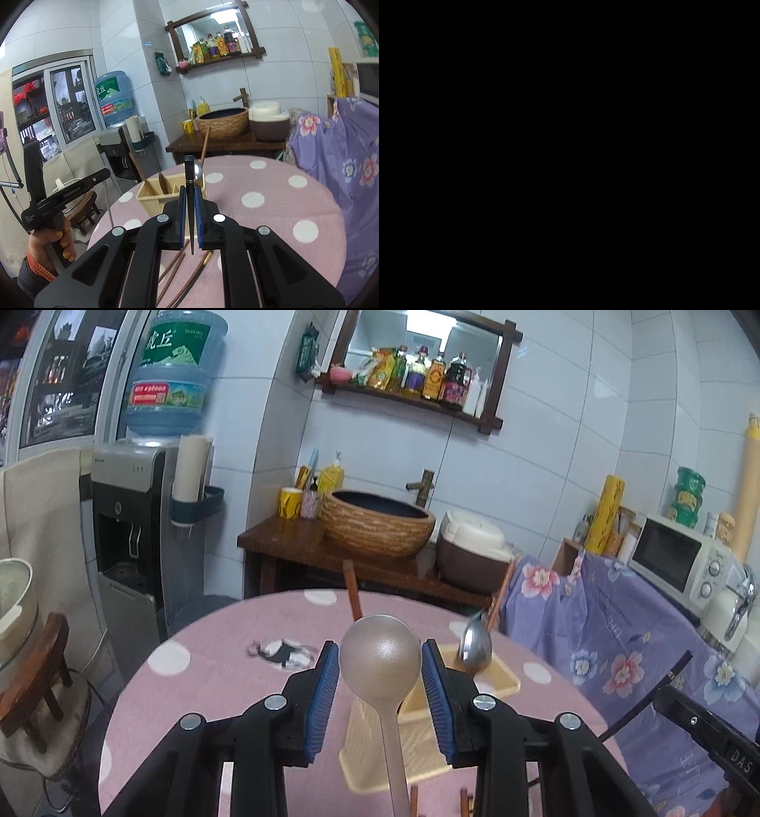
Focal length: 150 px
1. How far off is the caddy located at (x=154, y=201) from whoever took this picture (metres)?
0.27
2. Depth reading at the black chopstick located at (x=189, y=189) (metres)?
0.12
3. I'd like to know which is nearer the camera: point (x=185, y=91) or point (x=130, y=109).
point (x=130, y=109)
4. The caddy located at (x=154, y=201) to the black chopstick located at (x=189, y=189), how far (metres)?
0.18
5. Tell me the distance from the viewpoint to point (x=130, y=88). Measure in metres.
1.01
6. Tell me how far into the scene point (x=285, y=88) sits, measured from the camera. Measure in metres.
0.87
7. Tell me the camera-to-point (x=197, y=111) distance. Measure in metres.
1.23
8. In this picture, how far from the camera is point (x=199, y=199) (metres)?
0.10
